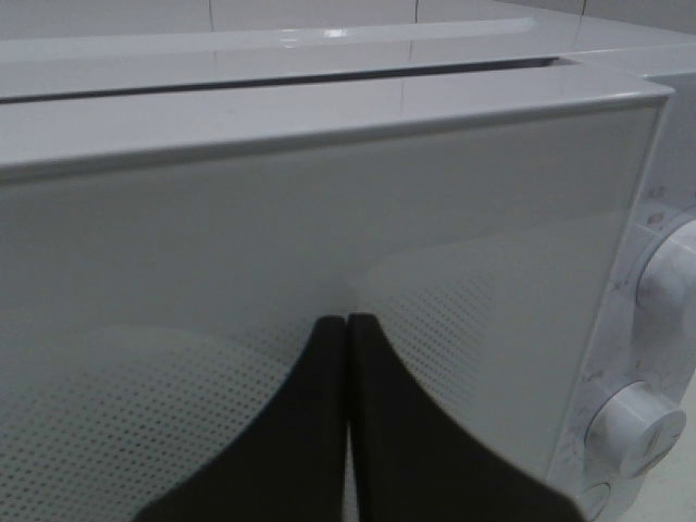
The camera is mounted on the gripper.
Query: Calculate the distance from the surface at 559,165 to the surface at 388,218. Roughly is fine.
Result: Approx. 5 cm.
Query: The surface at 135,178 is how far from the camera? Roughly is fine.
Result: Approx. 10 cm.
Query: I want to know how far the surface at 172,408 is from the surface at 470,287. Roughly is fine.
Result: Approx. 8 cm.
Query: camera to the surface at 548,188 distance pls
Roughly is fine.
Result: Approx. 14 cm.
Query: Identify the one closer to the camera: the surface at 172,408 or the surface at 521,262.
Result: The surface at 172,408.
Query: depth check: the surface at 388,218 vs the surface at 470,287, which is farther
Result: The surface at 470,287.
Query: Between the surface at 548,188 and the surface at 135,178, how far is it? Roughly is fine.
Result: Approx. 10 cm.
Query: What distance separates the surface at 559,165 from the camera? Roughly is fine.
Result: Approx. 14 cm.
